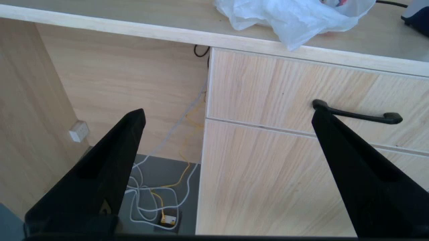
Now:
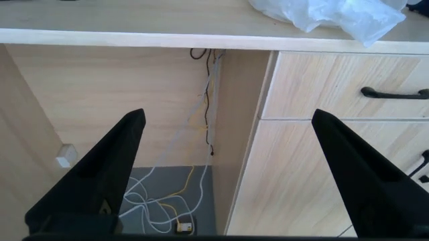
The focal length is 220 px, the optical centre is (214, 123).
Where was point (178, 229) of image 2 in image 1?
[162, 220]
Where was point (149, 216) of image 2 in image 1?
[138, 202]
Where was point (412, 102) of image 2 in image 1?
[377, 126]
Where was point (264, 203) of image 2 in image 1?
[228, 210]
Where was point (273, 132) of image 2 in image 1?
[221, 133]
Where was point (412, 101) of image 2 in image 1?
[377, 124]
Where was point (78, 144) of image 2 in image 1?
[90, 123]
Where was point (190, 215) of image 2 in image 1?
[177, 209]
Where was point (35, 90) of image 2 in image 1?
[57, 67]
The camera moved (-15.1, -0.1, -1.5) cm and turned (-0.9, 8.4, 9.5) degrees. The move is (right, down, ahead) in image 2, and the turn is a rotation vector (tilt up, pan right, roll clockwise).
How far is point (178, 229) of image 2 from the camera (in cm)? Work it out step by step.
In image 1: (162, 220)
Lens distortion: small
With the camera's turn undone = (162, 220) rotated by (0.9, -8.4, -9.5) degrees = (145, 230)
Parallax in x = 145 - 178 = -33 px
Pixels from centre = 145 - 214 = -69 px
Depth = (focal length · move right - pixels from centre · move ahead) / parallax = (220 · (-15.1) - (-69) · (-1.5)) / (-33) = (-3322 - 103.5) / (-33) = -3425.5 / (-33) = 103.8 cm
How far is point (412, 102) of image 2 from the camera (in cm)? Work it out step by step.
In image 1: (377, 126)
Lens distortion: small
With the camera's turn undone = (377, 126) rotated by (0.9, -8.4, -9.5) degrees = (330, 100)
Parallax in x = 330 - 412 = -82 px
Pixels from centre = 330 - 214 = 116 px
Depth = (focal length · move right - pixels from centre · move ahead) / parallax = (220 · (-15.1) - 116 · (-1.5)) / (-82) = (-3322 - (-174)) / (-82) = -3148 / (-82) = 38.4 cm
